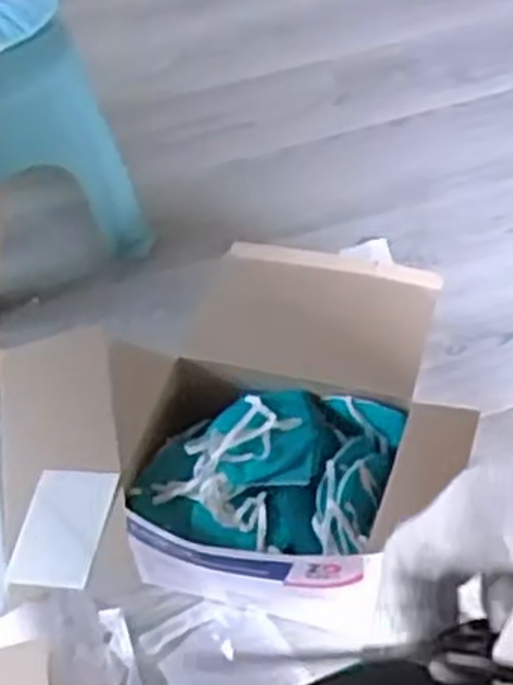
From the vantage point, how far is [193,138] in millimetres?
1671

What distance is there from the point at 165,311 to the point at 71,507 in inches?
35.72

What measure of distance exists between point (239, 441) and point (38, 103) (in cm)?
62.4

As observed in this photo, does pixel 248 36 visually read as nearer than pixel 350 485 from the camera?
No

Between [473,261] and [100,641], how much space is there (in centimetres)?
78.0

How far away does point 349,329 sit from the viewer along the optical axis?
4.226 feet

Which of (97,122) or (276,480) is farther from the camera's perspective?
(97,122)

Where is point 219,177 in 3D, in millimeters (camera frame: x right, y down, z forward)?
(-62, -271, 1613)

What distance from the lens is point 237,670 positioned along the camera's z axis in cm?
98.7

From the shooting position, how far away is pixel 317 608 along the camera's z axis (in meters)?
1.05

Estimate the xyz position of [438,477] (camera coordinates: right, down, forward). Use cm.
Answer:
(18.6, 13.9, 97.5)

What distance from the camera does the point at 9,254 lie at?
1.40 meters

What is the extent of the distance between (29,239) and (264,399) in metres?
0.54

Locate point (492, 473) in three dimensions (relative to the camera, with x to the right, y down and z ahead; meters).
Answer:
(0.103, 0.057, 0.416)

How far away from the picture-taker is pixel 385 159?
161.3cm

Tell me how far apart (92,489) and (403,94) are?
1.34m

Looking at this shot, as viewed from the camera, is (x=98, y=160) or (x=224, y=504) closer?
(x=224, y=504)

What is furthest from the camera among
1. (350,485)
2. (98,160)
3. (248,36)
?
(248,36)

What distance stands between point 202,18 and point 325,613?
1317mm

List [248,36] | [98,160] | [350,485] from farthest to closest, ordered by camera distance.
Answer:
[248,36], [98,160], [350,485]

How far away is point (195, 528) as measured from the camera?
0.98m

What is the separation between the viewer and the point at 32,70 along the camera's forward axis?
4.391 ft

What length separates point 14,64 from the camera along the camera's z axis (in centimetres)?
131.1
